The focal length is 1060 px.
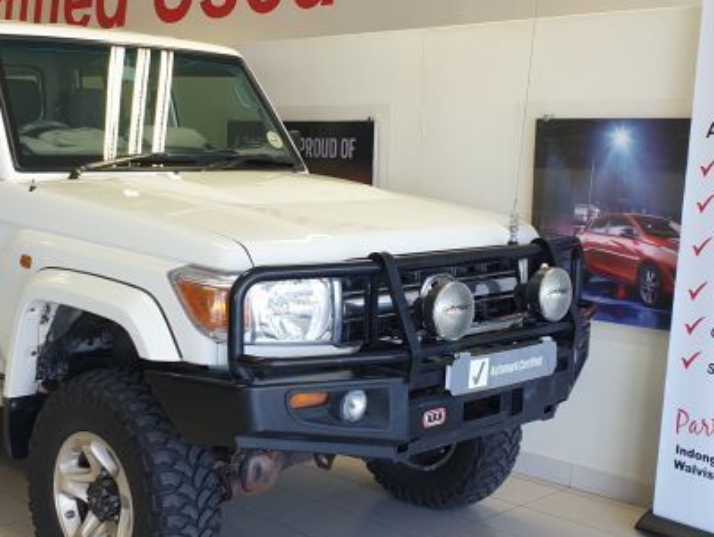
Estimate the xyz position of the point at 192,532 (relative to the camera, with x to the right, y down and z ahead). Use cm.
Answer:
(-47, 75, 299)

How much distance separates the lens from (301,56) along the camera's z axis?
564 centimetres

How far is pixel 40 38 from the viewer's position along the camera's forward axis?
382cm

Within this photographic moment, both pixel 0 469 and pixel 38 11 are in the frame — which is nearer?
pixel 0 469

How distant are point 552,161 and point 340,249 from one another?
6.49 ft

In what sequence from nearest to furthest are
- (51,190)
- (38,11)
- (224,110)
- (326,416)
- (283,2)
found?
1. (326,416)
2. (51,190)
3. (224,110)
4. (283,2)
5. (38,11)

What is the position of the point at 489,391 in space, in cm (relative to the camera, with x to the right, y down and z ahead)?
(38, 36, 313)

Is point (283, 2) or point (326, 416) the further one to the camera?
point (283, 2)

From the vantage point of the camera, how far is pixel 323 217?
3.23m

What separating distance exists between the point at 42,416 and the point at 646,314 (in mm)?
2473

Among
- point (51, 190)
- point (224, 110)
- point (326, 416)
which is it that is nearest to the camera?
point (326, 416)

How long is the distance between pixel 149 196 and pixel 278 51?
266 cm

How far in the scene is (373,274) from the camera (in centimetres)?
293

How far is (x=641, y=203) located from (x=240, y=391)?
7.79ft

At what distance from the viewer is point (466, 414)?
315cm

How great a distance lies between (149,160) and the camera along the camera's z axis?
378cm

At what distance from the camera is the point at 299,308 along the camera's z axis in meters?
2.88

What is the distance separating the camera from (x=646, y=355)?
4498 millimetres

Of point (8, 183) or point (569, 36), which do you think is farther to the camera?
point (569, 36)

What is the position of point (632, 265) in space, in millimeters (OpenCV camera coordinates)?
(1120, -11, 4479)

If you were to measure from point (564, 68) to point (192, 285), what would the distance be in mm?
2447

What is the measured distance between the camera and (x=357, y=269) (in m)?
2.89

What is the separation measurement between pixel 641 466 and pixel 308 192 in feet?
6.41
